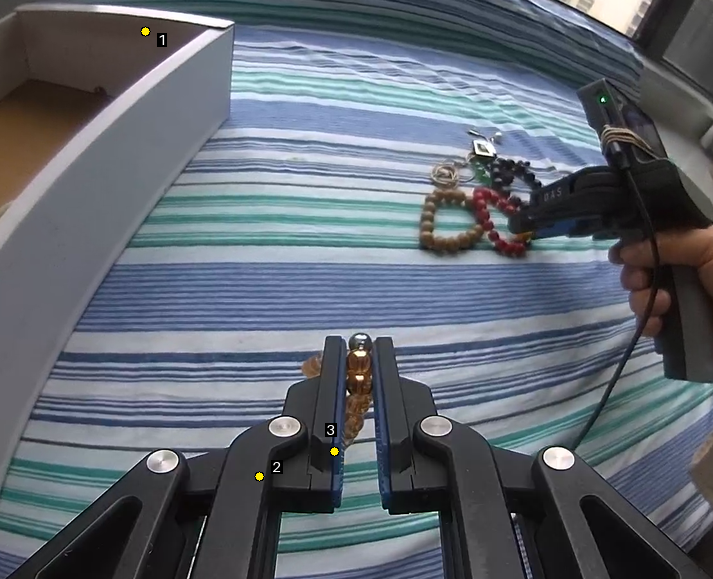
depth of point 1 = 258 mm.
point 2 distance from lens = 66 mm.
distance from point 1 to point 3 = 363 mm.
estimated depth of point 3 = 76 mm.
